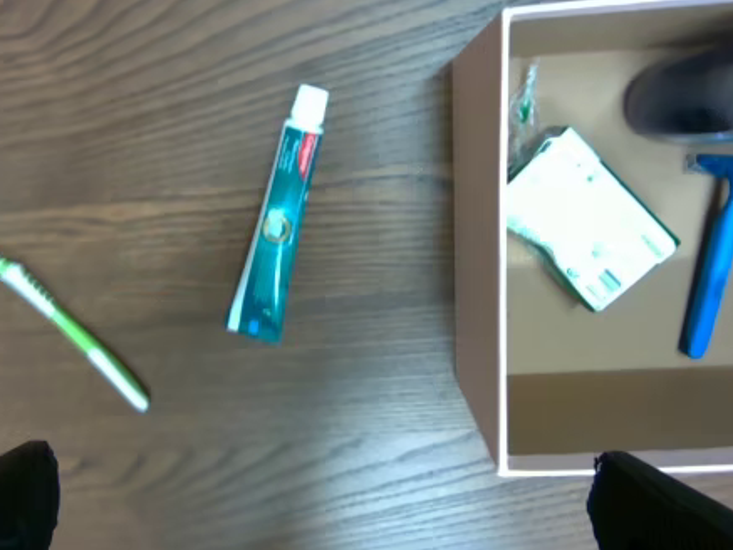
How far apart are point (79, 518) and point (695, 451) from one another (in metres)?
0.362

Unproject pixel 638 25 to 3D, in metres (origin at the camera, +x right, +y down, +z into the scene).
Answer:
(0.111, -0.102, 0.230)

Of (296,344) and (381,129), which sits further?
(296,344)

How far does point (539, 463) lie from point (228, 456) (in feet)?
0.638

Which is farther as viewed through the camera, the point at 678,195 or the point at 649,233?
the point at 678,195

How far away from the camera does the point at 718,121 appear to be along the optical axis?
0.238m

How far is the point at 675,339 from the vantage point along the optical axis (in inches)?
12.98

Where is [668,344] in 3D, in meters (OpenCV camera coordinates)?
(0.176, 0.041, 0.330)

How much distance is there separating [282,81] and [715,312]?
271mm

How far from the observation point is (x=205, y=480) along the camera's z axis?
13.59 inches

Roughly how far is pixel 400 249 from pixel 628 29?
0.150m

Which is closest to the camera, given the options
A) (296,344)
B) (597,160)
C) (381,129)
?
(597,160)

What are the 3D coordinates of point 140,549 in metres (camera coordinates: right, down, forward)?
(-0.153, 0.186, 0.355)

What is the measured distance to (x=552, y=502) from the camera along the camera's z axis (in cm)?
35.3

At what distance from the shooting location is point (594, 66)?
296 millimetres

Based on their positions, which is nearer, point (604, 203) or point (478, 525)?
point (604, 203)

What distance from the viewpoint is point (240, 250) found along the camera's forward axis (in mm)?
314

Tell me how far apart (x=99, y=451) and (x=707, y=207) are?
0.393m

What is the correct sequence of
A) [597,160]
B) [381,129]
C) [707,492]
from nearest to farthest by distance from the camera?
[597,160]
[381,129]
[707,492]

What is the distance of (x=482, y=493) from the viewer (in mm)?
350

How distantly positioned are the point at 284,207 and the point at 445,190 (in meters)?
0.091

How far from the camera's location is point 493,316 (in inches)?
9.12

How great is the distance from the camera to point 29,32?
286 millimetres
